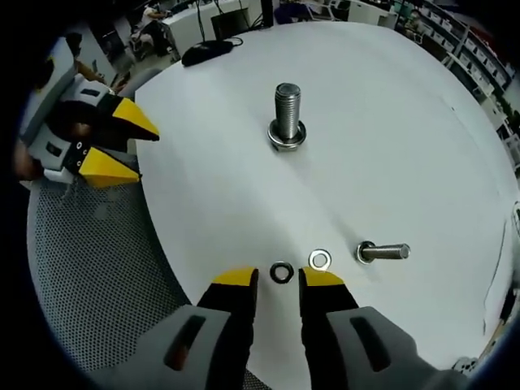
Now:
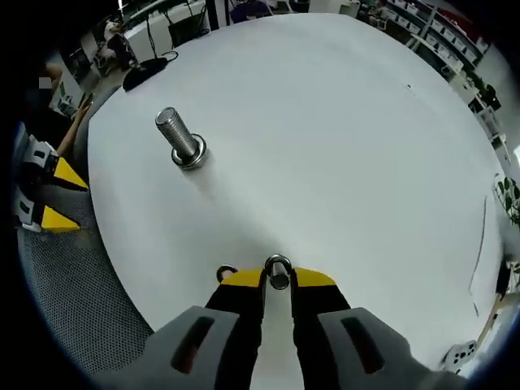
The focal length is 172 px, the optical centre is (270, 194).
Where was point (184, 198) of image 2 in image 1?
[276, 179]
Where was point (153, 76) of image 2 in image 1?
[216, 57]
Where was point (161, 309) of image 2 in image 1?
hidden
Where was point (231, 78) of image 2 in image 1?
[310, 74]
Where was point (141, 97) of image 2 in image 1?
[204, 76]
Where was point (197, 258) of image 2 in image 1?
[287, 242]
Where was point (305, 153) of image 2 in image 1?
[384, 156]
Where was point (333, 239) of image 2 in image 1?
[403, 233]
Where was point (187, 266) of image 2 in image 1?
[273, 249]
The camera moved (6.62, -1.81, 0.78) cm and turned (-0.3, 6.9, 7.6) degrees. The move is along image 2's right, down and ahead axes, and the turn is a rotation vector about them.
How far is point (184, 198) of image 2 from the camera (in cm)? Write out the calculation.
In image 1: (276, 179)
Lens distortion: too large to triangulate
Depth by eye ≈ 15.0 cm
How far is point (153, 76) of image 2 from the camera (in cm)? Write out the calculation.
In image 1: (216, 57)
Lens distortion: too large to triangulate
Depth by eye ≈ 22.6 cm
